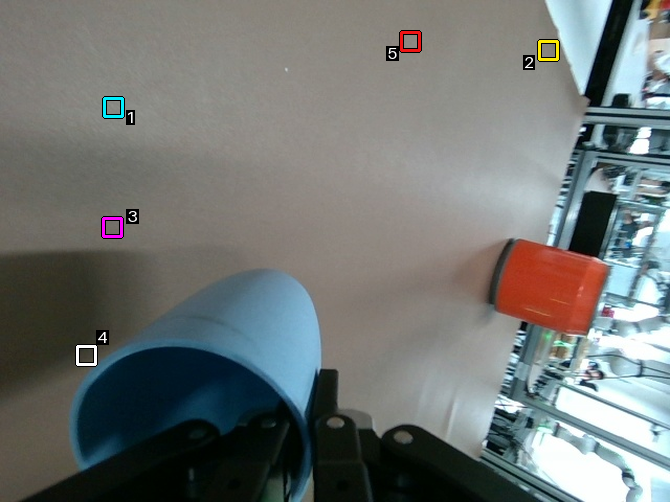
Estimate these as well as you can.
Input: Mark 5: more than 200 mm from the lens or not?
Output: Yes
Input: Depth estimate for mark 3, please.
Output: 221 mm
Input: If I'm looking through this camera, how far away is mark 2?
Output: 797 mm
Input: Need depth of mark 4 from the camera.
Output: 228 mm
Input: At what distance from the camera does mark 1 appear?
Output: 205 mm
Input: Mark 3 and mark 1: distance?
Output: 63 mm
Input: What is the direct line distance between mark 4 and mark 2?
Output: 922 mm
